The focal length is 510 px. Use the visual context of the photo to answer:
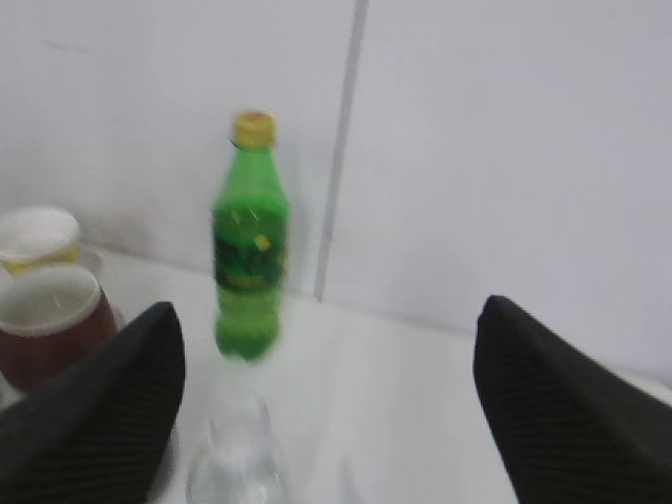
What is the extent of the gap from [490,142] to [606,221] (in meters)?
0.117

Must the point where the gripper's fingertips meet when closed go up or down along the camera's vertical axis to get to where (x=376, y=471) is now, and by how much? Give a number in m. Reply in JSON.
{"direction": "down", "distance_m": 0.151}

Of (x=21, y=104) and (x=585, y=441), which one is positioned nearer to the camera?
(x=585, y=441)

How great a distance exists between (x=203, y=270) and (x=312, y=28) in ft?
0.870

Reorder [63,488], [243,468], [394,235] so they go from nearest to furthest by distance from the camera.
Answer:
[63,488]
[243,468]
[394,235]

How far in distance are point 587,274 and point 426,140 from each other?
0.187m

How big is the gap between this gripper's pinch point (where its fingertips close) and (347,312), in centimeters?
37.8

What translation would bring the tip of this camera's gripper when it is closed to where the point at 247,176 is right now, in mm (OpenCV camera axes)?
(-65, -66, 254)

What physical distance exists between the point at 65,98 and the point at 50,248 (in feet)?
0.453

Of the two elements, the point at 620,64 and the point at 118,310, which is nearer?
the point at 620,64

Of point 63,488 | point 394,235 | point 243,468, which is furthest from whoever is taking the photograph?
point 394,235

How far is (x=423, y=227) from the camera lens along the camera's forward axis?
46.3cm

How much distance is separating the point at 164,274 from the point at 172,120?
0.155 metres

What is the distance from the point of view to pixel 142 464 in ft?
0.322

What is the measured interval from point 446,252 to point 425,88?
154mm

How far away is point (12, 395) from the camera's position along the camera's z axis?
397 mm

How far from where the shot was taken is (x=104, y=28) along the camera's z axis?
425 millimetres

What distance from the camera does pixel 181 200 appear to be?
0.512 meters

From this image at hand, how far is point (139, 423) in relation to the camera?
0.316 ft

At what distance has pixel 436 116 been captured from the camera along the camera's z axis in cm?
40.3

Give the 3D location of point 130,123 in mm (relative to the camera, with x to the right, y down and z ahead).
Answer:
(-190, -100, 474)

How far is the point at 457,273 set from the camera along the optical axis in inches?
19.01

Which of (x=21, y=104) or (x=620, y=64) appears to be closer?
(x=620, y=64)

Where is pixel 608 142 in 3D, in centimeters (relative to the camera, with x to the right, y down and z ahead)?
(20.0, -6.7, 38.5)

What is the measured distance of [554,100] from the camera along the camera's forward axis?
37.6 centimetres

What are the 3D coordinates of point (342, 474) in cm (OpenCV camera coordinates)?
(0.3, 17.7, 38.0)

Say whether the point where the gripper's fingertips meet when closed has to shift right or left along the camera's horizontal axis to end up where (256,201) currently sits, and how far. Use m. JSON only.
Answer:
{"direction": "left", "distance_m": 0.059}
